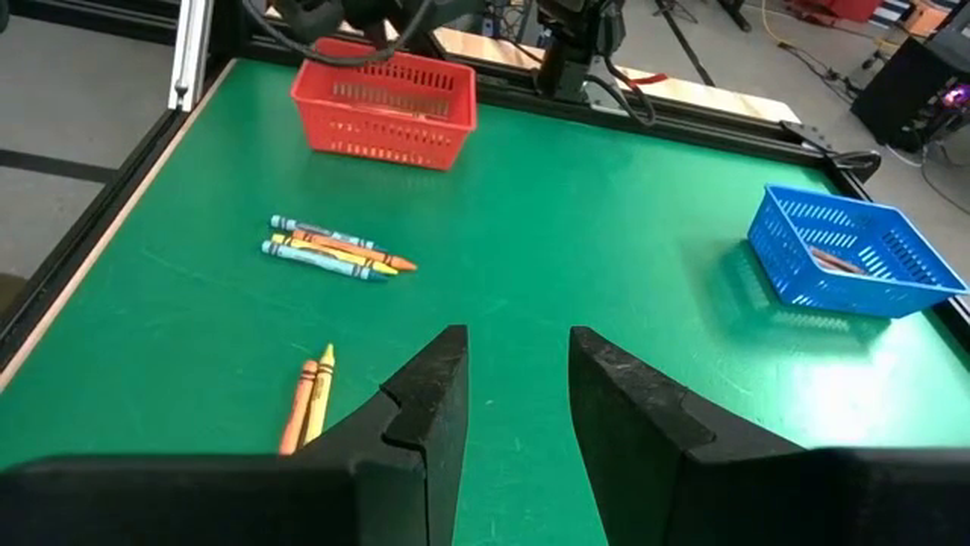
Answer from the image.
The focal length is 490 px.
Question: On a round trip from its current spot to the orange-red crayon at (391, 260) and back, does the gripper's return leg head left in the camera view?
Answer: no

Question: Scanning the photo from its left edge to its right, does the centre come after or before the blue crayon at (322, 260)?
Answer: after

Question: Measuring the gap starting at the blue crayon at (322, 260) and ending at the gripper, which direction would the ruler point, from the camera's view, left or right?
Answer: right

